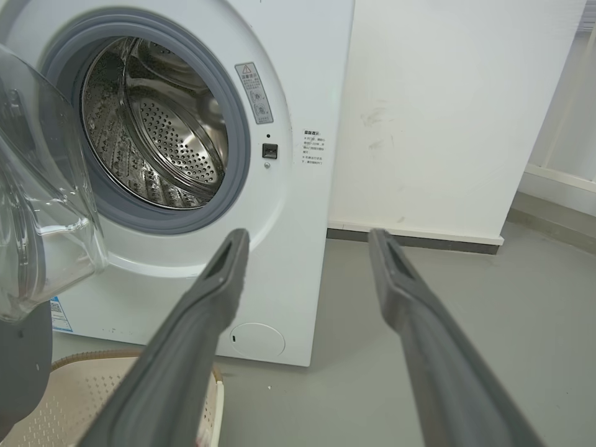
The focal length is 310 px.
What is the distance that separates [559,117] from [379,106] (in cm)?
94.8

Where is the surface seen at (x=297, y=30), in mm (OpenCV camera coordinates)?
(-1, -233, 367)

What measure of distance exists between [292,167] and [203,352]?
387mm

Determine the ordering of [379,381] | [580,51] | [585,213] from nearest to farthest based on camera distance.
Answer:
[379,381] → [580,51] → [585,213]

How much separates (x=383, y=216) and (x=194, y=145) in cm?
68.2

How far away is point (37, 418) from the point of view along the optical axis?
0.457 m

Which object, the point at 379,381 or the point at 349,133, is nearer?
the point at 379,381

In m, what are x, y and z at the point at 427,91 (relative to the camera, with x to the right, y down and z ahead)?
(0.389, -0.399, 0.914)

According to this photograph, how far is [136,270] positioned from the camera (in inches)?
22.59

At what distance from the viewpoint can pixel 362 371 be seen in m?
0.686

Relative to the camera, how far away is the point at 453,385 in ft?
0.196

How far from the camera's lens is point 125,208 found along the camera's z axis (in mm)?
555

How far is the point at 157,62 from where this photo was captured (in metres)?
0.757

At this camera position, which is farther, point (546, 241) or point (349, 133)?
point (546, 241)

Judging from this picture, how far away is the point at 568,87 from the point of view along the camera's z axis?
47.98 inches

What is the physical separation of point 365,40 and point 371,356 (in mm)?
855

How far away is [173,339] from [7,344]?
229 mm

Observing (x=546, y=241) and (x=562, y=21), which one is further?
(x=546, y=241)

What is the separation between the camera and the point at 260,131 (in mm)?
445

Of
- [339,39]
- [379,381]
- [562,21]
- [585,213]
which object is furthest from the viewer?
[585,213]

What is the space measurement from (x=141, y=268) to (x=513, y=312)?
976 mm

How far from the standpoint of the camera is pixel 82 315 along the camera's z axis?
65.1 centimetres

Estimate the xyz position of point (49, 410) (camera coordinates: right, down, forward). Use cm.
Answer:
(-39.7, 29.9, 47.8)
